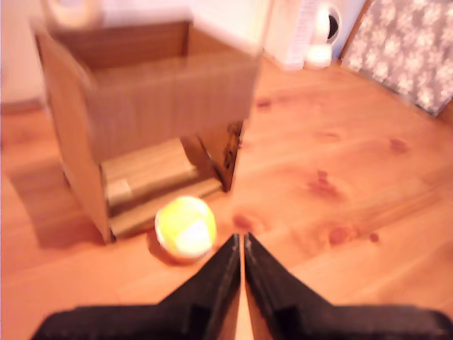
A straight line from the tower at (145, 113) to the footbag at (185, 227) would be 10.9 centimeters long.
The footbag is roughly 5.8 centimeters across.
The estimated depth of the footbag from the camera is 29.0 centimeters.
